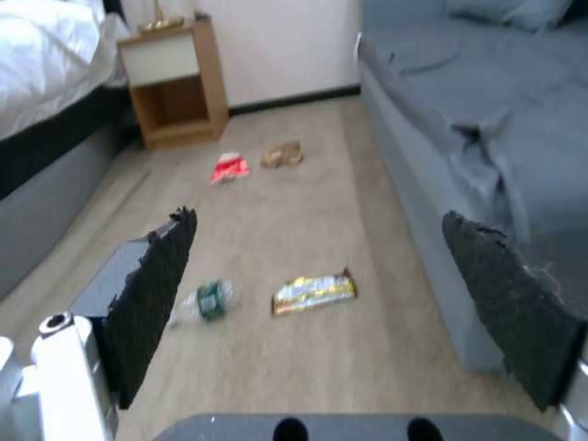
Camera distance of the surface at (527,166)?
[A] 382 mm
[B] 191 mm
[A]

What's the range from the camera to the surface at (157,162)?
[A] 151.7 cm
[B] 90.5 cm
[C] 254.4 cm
[A]

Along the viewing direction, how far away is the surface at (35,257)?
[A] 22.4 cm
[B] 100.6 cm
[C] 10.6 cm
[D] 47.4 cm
[B]

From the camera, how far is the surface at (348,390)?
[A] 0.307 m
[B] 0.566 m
[B]

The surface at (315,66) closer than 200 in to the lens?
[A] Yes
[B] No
[A]

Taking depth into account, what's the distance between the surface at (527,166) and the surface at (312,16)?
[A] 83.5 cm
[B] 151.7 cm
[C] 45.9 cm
[B]

